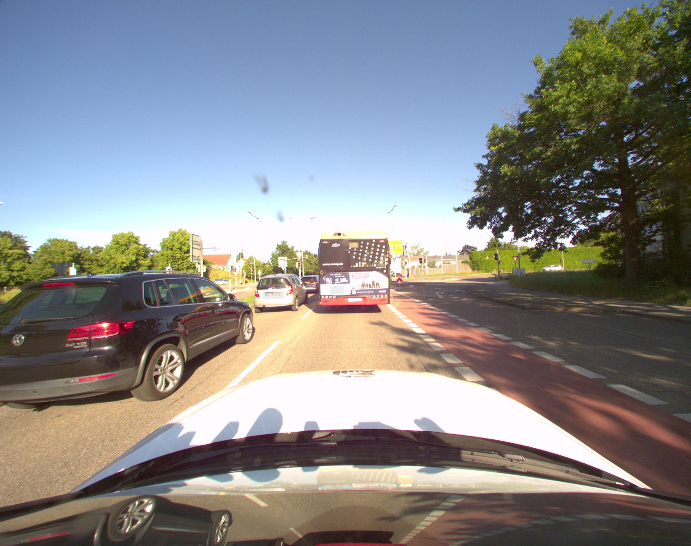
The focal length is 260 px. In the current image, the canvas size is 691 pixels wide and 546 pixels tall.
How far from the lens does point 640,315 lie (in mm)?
7728

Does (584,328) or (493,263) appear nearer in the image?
(584,328)

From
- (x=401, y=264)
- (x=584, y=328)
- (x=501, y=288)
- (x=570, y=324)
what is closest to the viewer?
(x=584, y=328)

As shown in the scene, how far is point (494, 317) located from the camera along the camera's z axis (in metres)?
8.45

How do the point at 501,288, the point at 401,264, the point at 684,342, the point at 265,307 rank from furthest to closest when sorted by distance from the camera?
the point at 401,264
the point at 501,288
the point at 265,307
the point at 684,342

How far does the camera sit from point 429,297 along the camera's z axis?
15.2 metres

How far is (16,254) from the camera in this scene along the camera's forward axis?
54757 mm

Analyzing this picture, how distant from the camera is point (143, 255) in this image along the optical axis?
2324 inches

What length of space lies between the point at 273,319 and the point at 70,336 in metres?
6.49

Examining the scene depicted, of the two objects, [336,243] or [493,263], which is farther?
[493,263]

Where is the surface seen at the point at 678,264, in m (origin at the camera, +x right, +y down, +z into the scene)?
(14.58, -0.31, 11.47)

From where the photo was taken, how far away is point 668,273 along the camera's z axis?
11090 mm

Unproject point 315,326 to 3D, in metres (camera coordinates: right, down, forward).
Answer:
(-1.01, 1.58, 7.56)

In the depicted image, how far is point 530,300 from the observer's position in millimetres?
11300

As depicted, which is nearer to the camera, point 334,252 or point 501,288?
point 334,252

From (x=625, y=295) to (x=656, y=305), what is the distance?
6.76 feet

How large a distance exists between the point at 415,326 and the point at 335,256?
368 cm

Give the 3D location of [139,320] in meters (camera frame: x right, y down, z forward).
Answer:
(-2.58, 0.59, 3.15)

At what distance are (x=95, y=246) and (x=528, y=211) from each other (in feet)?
271

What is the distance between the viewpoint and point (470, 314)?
359 inches

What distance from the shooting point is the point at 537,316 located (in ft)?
27.9

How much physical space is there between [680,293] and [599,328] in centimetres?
548

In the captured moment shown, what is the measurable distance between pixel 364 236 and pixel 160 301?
6652 millimetres
